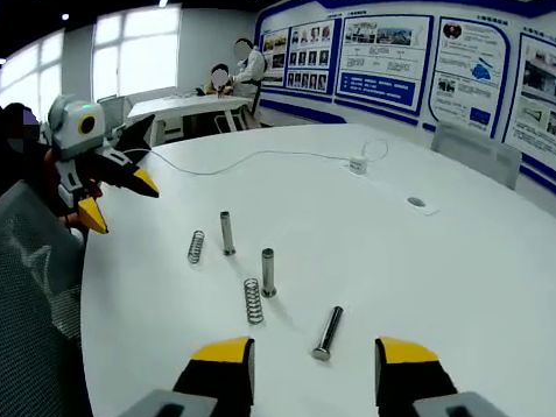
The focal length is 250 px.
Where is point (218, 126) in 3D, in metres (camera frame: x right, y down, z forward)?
(-0.620, -0.832, 2.368)

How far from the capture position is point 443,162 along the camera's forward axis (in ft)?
2.46

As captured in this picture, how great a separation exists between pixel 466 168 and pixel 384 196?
0.60 m

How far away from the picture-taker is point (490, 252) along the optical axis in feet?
1.01

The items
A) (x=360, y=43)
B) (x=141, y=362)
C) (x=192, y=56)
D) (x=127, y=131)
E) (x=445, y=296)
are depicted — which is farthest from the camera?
(x=192, y=56)

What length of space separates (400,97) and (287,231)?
2320 millimetres

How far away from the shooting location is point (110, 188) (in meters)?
0.49

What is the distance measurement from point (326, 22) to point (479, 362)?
356.2cm

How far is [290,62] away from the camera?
133.74 inches

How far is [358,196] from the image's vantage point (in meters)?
0.46

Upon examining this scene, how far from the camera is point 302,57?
3.14m

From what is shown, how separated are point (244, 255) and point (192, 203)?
17.4cm

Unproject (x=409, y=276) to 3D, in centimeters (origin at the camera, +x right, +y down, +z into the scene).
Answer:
(16.5, 8.6, 27.1)

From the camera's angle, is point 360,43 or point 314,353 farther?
point 360,43

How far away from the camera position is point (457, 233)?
14.04 inches

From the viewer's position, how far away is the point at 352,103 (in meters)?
2.60

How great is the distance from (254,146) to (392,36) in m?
2.22

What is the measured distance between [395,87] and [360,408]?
256.5 cm

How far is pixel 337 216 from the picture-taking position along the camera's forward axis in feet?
1.29

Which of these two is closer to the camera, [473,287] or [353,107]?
[473,287]

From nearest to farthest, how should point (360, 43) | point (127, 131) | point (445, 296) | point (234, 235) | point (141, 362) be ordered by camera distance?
point (141, 362) < point (445, 296) < point (234, 235) < point (127, 131) < point (360, 43)

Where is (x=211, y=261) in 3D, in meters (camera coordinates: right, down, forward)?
(-0.084, 0.064, 0.295)

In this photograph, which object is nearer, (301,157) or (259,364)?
(259,364)
